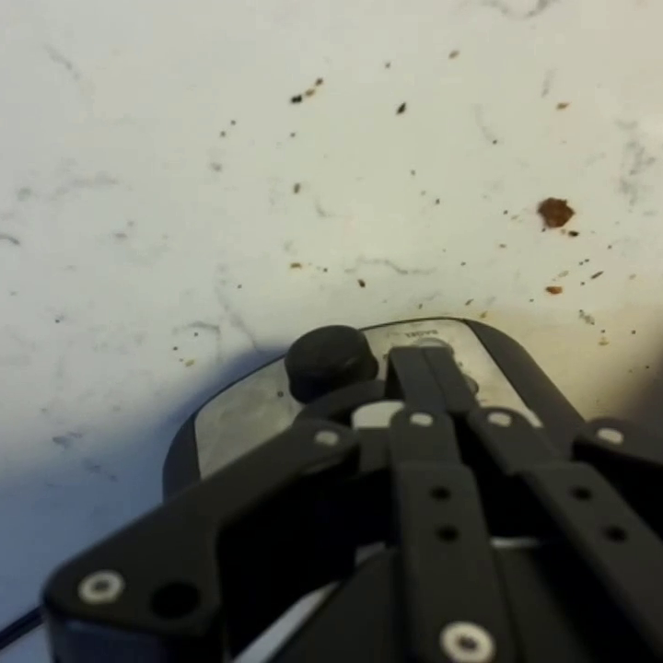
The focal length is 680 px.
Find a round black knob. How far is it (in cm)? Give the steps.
Pixel: (331, 357)
Edges: (288, 375), (368, 345)
Size in the image = √((368 − 288)² + (375 − 345)²) = 85 px
Actual size ≈ 2.7 cm
Distance = focal length × actual size ÷ size in the image = 680 × 2.7 ÷ 85 = 21.6 cm
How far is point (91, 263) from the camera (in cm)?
22.1
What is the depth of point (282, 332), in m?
0.248
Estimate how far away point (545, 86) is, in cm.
22.1
